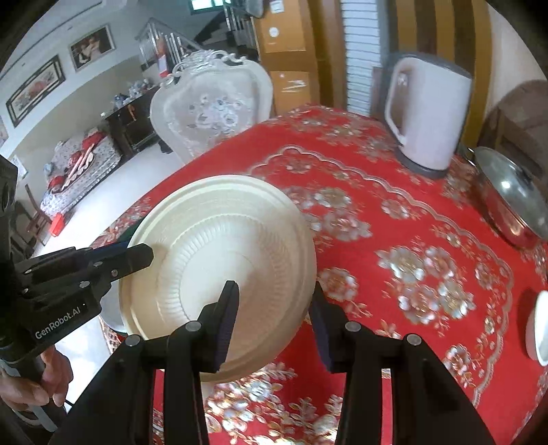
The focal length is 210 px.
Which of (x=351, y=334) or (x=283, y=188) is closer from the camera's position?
(x=351, y=334)

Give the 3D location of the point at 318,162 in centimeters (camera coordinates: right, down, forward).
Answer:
(9.3, -14.2, 39.7)

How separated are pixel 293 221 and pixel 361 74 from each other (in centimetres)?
103.9

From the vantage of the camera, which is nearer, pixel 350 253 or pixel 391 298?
pixel 391 298

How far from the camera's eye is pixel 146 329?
12.4 cm

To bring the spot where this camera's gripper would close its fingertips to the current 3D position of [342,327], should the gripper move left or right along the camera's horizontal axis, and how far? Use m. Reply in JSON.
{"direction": "right", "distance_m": 0.028}

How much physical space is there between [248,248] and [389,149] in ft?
1.410

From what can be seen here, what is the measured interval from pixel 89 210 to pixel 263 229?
2.931 metres

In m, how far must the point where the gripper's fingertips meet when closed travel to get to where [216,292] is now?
0.052

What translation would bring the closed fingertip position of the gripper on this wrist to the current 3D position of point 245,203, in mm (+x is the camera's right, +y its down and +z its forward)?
(-21, -60, 29)

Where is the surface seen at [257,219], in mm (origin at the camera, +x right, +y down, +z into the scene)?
(-10, -11, 154)

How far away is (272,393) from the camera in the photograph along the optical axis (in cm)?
17.5

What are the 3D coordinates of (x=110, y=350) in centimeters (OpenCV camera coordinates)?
(-24.2, 17.6, 21.3)

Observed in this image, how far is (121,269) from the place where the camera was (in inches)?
4.65

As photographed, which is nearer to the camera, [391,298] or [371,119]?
[391,298]

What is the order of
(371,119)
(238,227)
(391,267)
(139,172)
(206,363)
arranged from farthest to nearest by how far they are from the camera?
1. (139,172)
2. (371,119)
3. (391,267)
4. (238,227)
5. (206,363)

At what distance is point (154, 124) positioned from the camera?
63.5 centimetres

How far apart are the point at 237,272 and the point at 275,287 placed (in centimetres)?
3.5

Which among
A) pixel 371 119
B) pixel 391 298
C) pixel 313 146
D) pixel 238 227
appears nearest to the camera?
pixel 238 227

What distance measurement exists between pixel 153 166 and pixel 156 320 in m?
2.535

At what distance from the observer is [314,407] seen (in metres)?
0.160

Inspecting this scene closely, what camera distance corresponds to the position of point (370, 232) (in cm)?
28.0

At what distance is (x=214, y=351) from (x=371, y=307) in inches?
8.13

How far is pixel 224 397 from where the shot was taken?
17.6 cm

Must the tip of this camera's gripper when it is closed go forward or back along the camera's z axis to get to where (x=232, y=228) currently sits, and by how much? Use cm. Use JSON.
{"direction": "forward", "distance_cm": 3.8}

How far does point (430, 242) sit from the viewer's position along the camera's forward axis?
9.82 inches

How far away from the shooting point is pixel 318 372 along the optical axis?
184mm
